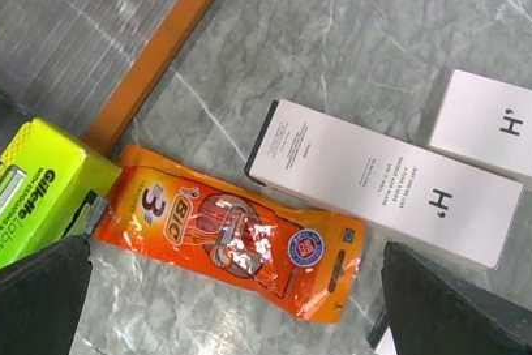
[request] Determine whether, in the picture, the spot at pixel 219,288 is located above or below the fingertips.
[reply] below
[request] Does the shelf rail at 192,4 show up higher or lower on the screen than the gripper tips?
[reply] higher
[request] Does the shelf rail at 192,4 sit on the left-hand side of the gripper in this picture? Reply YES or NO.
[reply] YES
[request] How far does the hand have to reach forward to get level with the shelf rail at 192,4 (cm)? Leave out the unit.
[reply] 26.6
